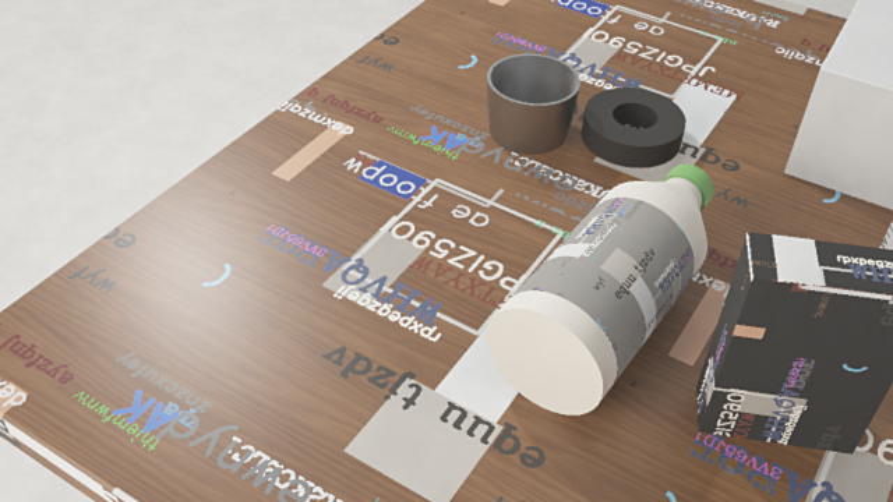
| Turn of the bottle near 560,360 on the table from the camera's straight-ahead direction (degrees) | 34 |
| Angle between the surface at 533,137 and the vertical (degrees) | 7 |
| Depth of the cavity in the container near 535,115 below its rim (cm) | 4.0 |
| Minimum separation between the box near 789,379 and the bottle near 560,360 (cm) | 3.0 |
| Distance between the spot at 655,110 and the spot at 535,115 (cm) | 9.7 |
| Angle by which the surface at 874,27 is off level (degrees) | 0 |
